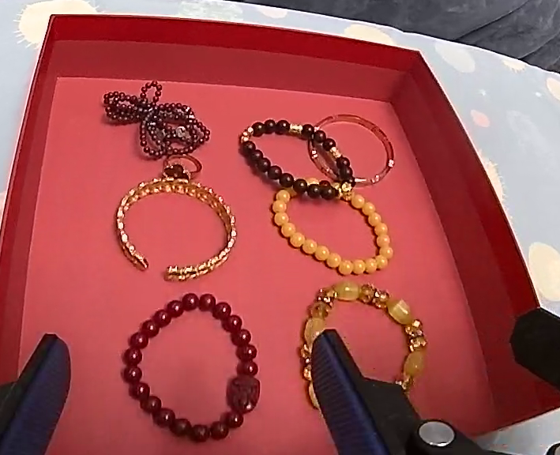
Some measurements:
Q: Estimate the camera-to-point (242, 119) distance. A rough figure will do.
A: 12 inches
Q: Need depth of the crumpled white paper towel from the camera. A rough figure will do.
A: This image doesn't seem to have a crumpled white paper towel in it.
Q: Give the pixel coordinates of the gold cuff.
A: (171, 182)
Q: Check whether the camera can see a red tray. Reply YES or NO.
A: YES
